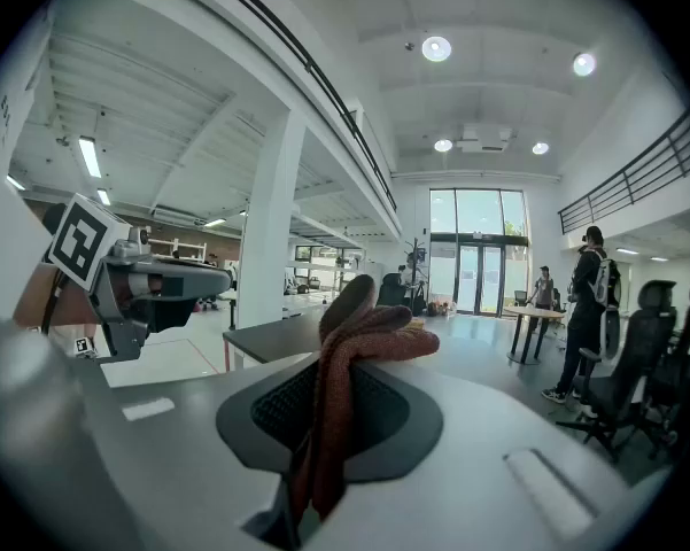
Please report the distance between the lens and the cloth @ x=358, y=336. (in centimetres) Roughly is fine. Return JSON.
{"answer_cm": 10}
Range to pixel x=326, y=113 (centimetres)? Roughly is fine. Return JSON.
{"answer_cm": 128}
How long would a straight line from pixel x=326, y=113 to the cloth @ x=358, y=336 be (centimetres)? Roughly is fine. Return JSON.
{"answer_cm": 201}
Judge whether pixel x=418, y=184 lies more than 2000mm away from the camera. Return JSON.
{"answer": true}
